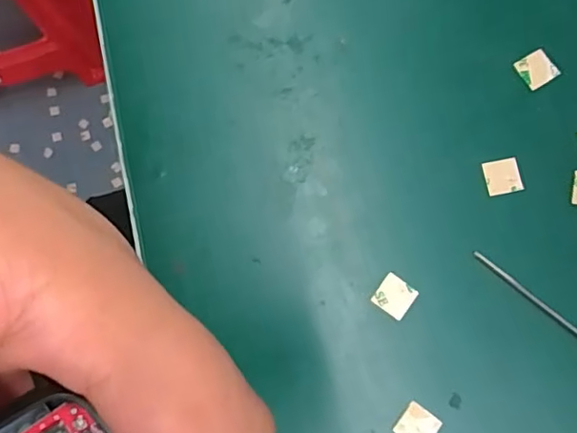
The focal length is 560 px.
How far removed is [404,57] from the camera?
0.262m

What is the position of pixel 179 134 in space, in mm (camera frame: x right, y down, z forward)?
(-50, -38, 257)

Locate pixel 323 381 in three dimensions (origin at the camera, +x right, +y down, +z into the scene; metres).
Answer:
(0.015, 0.071, 0.240)

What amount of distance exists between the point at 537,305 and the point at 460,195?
5.7 centimetres

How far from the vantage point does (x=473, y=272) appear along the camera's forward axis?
245 millimetres

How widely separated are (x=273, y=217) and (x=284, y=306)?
0.039 meters

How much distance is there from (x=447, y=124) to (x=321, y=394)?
133 mm

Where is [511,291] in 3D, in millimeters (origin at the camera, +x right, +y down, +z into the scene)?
(96, 32, 242)

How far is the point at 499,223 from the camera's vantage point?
24.9cm

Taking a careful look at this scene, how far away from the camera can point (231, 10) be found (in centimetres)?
26.9

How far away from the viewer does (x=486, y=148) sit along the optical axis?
25.6 centimetres

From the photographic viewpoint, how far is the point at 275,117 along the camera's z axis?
0.853ft

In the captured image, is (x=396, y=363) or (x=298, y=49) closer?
(x=396, y=363)

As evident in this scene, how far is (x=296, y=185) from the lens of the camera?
0.835 feet

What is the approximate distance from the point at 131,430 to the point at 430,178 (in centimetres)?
19.1

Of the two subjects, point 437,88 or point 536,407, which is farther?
point 437,88

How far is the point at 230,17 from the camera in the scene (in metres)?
0.269

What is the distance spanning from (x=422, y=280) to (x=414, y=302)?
0.40 inches

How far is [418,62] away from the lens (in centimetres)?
26.2

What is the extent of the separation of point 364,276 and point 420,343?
0.037 meters

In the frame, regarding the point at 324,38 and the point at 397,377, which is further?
the point at 324,38
